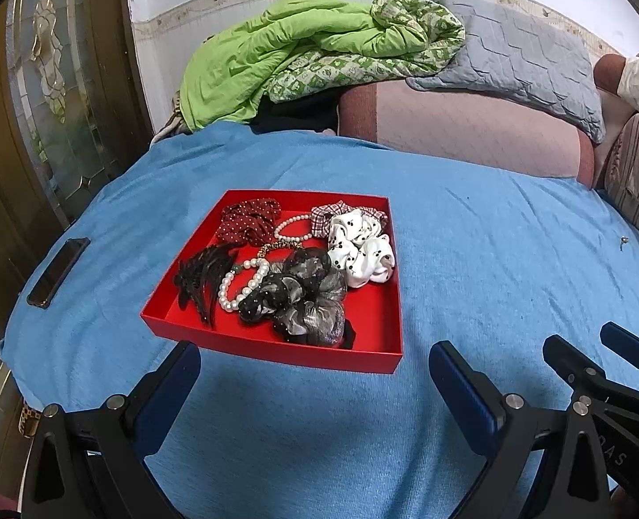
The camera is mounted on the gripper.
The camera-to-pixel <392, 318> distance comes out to twenty-four centimetres.
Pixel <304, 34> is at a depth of fifty-three centimetres.
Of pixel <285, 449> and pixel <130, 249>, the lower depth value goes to pixel <285, 449>.
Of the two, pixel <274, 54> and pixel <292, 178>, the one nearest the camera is pixel <292, 178>.
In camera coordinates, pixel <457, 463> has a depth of fourteen centimetres.
